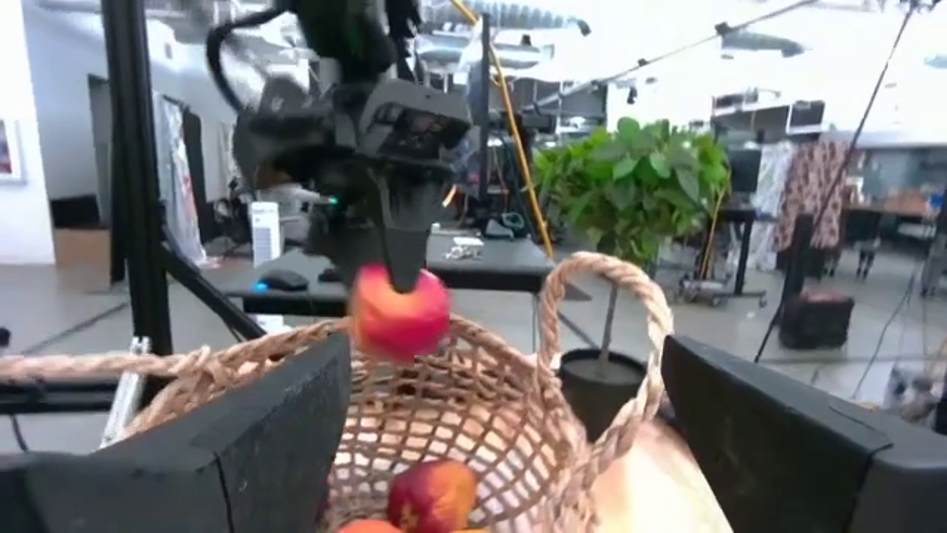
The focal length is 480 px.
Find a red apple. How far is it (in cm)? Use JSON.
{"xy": [400, 323], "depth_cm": 29.9}
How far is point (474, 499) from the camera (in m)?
0.455
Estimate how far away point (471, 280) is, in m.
1.072
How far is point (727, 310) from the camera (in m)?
4.480
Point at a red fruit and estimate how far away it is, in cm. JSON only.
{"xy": [432, 496], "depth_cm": 41.9}
